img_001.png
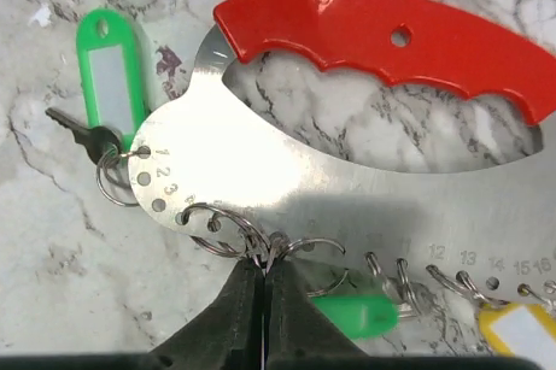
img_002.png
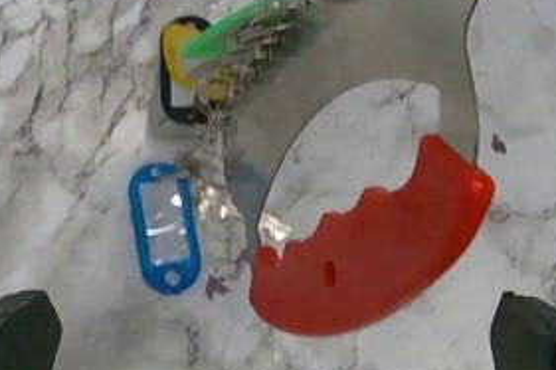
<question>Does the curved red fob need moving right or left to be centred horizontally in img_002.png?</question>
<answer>left</answer>
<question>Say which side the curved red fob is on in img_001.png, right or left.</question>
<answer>right</answer>
